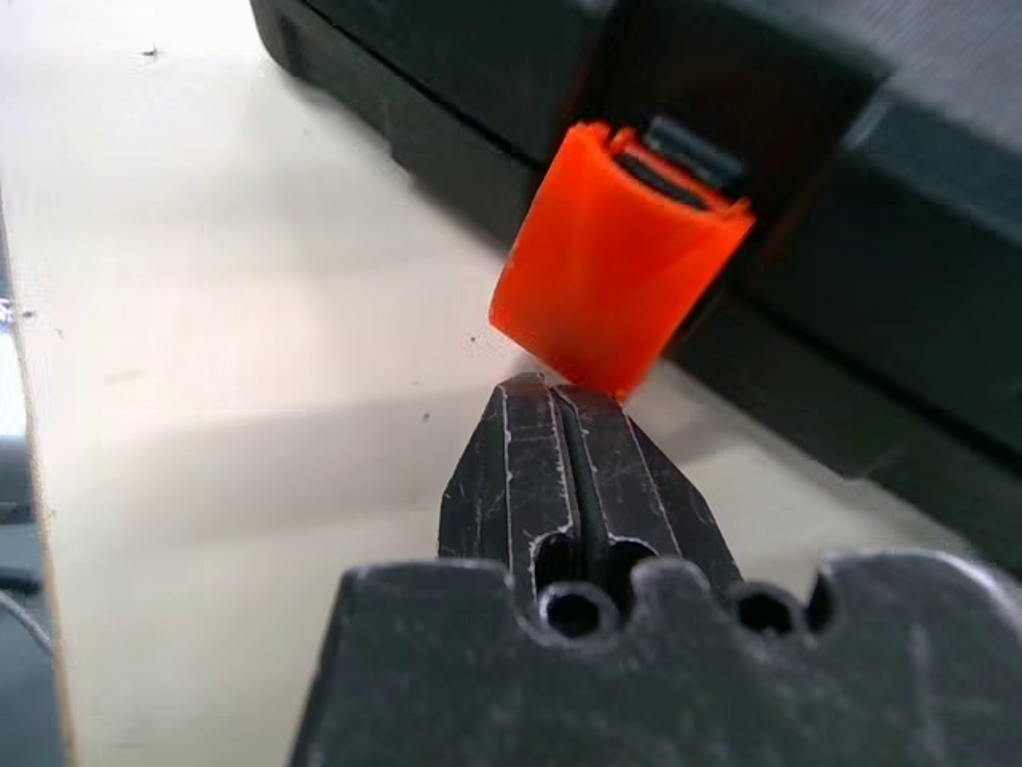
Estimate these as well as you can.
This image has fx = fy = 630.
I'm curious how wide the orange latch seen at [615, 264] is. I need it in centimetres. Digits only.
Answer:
2.6
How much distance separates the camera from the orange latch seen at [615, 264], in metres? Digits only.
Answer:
0.083
